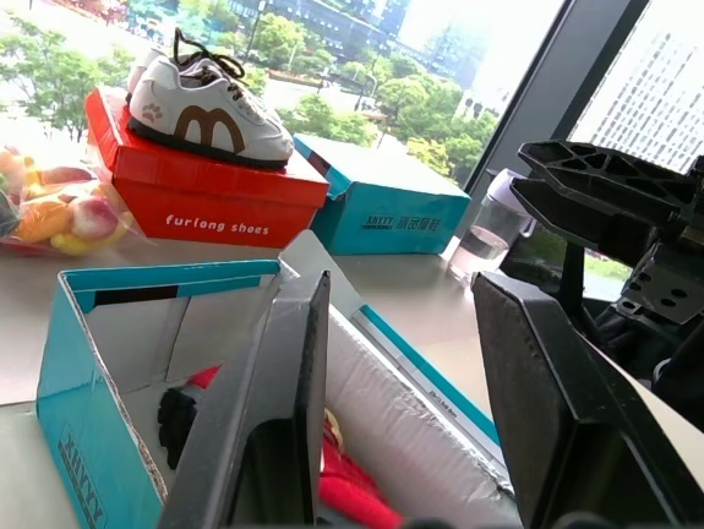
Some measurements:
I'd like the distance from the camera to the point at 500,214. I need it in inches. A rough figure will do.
~25 in
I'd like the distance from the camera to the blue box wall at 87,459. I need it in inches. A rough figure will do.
~8 in
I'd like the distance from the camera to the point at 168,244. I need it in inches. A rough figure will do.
~17 in
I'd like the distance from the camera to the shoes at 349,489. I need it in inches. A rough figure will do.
~9 in
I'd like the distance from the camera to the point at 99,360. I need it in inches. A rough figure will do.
~8 in
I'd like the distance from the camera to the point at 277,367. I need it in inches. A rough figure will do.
~3 in
